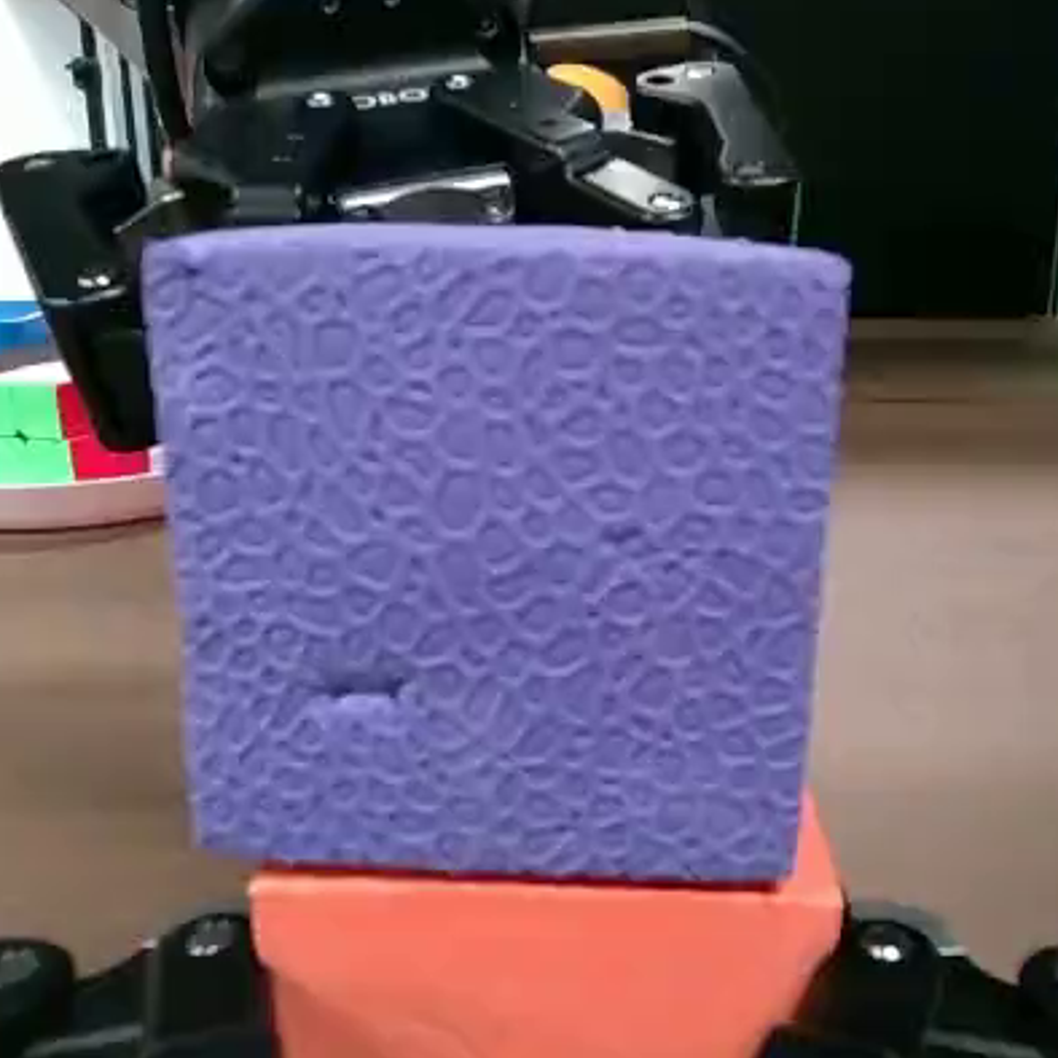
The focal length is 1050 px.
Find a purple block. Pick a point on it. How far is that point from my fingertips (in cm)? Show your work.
Where the fingertips would meet: pixel (575, 835), depth ≈ 15.6 cm
Purple block: pixel (503, 471), depth ≈ 9.0 cm
Ahead = object depth - fingertip depth = 9.0 - 15.6 = -6.6 cm
Right of the fingertips ≈ -0.3 cm
Down from the fingertips ≈ -5.3 cm
Total distance = √(ahead² + right² + down²) = √((-6.6)² + (-0.3)² + (-5.3)²) = 8.5 cm
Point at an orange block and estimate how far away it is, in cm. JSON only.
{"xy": [439, 1005], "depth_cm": 10.4}
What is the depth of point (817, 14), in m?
1.25
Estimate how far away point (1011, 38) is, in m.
1.26
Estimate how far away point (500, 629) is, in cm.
9.4
